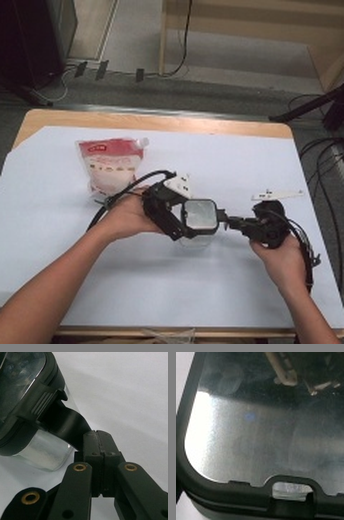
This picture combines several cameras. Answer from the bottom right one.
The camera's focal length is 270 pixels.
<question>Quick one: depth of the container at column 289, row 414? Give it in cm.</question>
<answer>The container at column 289, row 414 sits about 7.9 cm away.</answer>
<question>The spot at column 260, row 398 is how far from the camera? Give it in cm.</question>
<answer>Around 8.1 cm.</answer>
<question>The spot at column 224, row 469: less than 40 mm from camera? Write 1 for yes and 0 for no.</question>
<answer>0</answer>
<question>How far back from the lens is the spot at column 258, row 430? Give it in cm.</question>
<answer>The spot at column 258, row 430 sits about 7.6 cm away.</answer>
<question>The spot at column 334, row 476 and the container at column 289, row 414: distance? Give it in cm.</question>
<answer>Approximately 2.2 cm.</answer>
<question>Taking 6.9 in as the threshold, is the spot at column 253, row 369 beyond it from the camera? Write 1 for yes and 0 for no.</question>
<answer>0</answer>
